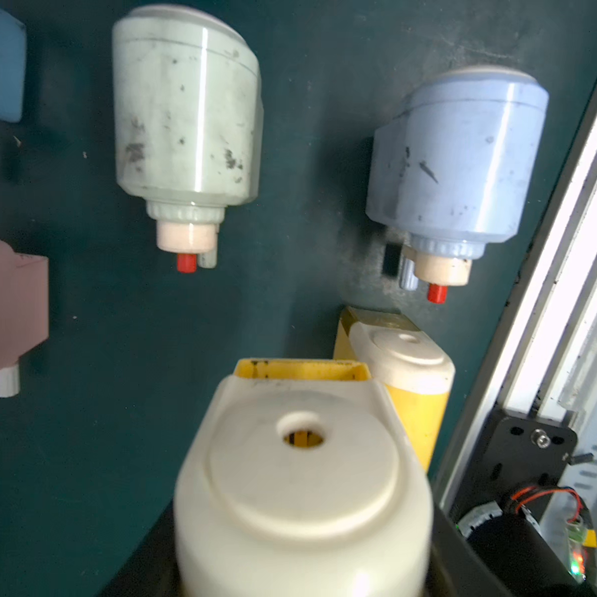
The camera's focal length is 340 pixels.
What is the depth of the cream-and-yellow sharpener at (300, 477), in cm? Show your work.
Real size ≈ 4.9 cm
Edge pixels: (177, 477), (426, 477)
Apparent size = 426 − 177 = 249 px
Distance = focal length × real size / apparent size = 340 × 4.9 / 249 = 6.7 cm
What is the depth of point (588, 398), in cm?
25.4
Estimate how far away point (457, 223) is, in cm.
13.6
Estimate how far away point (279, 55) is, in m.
0.20
